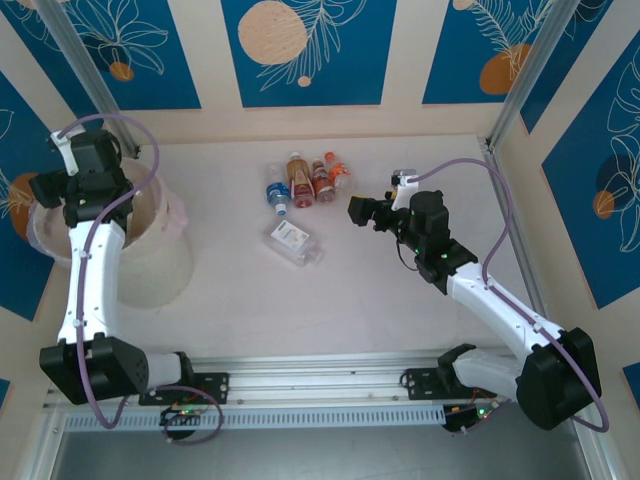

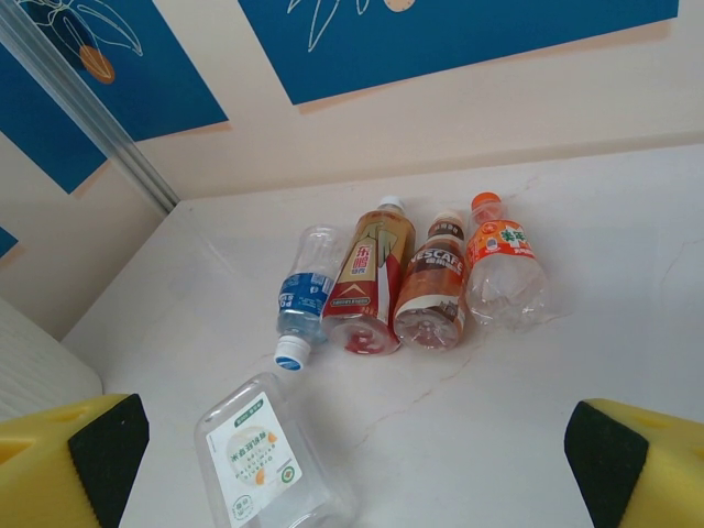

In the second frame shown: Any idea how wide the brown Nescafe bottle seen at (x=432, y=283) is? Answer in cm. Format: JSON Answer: {"result_cm": 5.1}
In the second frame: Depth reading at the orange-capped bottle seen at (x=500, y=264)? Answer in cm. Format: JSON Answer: {"result_cm": 34.6}
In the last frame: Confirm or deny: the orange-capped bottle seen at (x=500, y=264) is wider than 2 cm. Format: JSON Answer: {"result": true}
